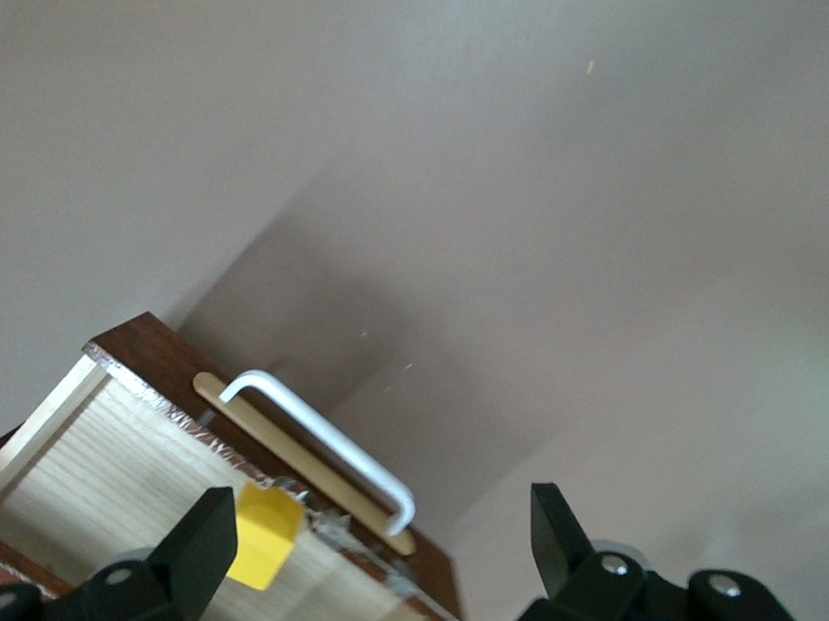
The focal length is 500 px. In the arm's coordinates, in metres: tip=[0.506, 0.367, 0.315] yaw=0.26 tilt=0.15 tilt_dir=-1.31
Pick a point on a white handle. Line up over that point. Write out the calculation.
White handle: at (261, 381)
Going straight down, the gripper lands at: (402, 285)
Offset right in the picture ≈ -0.094 m
Offset up in the picture ≈ -0.033 m
Picture right, in the arm's axes = (cos(yaw), sin(yaw)) = (cos(0.26), sin(0.26)) = (0.966, 0.257)
Picture up, in the arm's axes = (-sin(yaw), cos(yaw)) = (-0.257, 0.966)
Move = offset right × picture right + offset up × picture up = -0.094 × (0.966, 0.257) + (-0.033) × (-0.257, 0.966) = (-0.082, -0.056) m
Goal = tip + move = (0.506, 0.367) + (-0.082, -0.056) = (0.424, 0.311) m
Length of the move = √((-0.082)² + (-0.056)²) = 0.099 m
Lined up to begin with (within 0.02 m)? 0.099 ≥ 0.02, so no
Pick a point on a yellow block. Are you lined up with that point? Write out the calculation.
Yellow block: at (268, 516)
Going straight down, the gripper lands at: (402, 285)
Offset right in the picture ≈ -0.094 m
Offset up in the picture ≈ -0.132 m
Picture right, in the arm's axes = (cos(yaw), sin(yaw)) = (cos(0.26), sin(0.26)) = (0.966, 0.257)
Picture up, in the arm's axes = (-sin(yaw), cos(yaw)) = (-0.257, 0.966)
Move = offset right × picture right + offset up × picture up = -0.094 × (0.966, 0.257) + (-0.132) × (-0.257, 0.966) = (-0.057, -0.152) m
Goal = tip + move = (0.506, 0.367) + (-0.057, -0.152) = (0.449, 0.215) m
Length of the move = √((-0.057)² + (-0.152)²) = 0.162 m
Lined up (within 0.02 m)? 0.162 ≥ 0.02, so no
